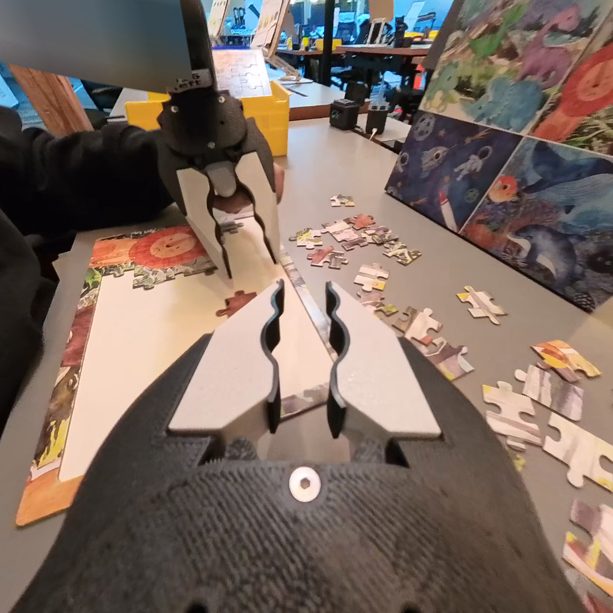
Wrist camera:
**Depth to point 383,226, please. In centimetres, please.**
34.3cm.

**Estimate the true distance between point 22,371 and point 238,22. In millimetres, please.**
7357mm.

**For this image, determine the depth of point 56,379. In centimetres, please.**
19.7cm.

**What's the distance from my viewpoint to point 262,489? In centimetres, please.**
4.9cm.

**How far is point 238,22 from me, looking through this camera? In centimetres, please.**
494.1cm.

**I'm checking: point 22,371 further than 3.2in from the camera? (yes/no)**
Yes.

